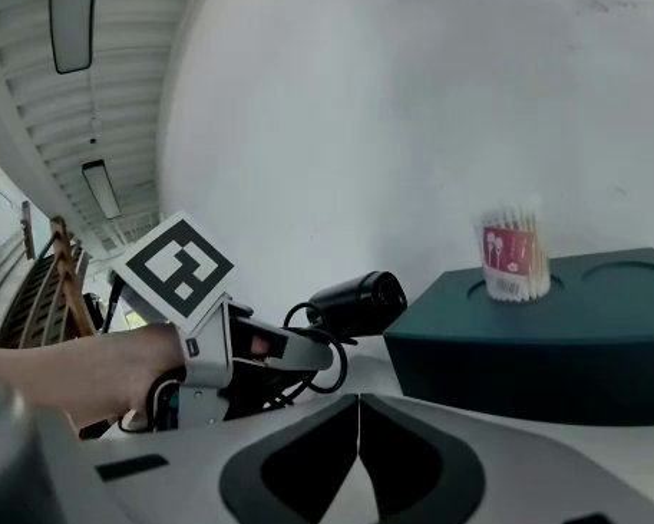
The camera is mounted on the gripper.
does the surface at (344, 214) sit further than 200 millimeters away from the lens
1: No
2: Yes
2
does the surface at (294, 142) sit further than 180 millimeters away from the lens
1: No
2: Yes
2
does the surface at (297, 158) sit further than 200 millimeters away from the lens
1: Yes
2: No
1
